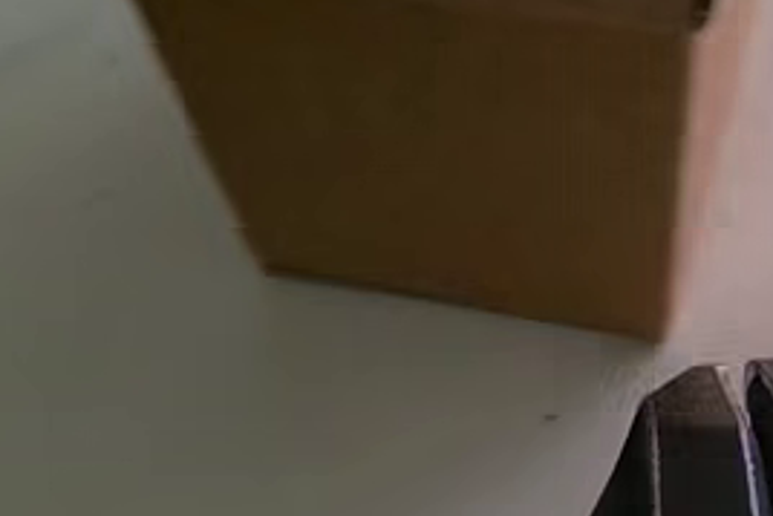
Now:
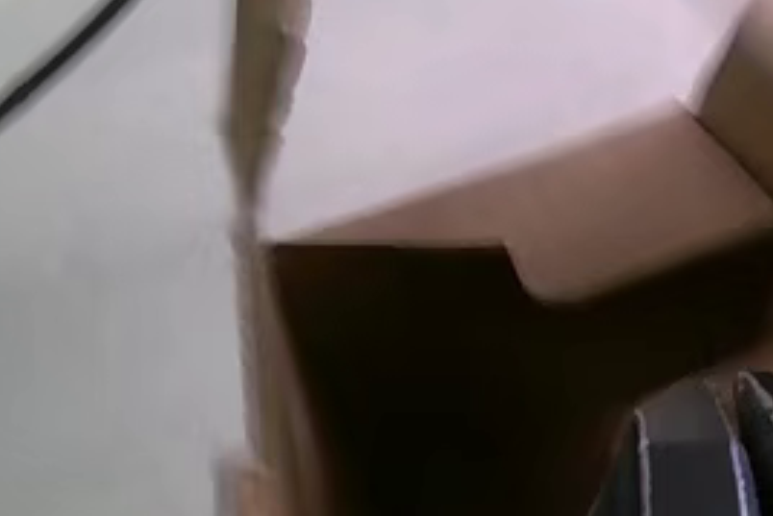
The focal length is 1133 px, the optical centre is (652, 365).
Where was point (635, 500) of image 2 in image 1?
on the gripper
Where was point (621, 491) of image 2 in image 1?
on the gripper
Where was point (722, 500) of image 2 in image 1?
on the gripper
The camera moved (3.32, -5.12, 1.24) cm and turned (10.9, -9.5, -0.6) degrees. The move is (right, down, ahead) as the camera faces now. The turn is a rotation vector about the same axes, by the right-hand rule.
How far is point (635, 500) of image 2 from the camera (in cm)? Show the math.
Match in image 1: it moves with the camera, so can't triangulate
Depth ≈ 7.2 cm
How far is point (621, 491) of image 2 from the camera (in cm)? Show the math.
Match in image 1: it moves with the camera, so can't triangulate
Depth ≈ 7.3 cm
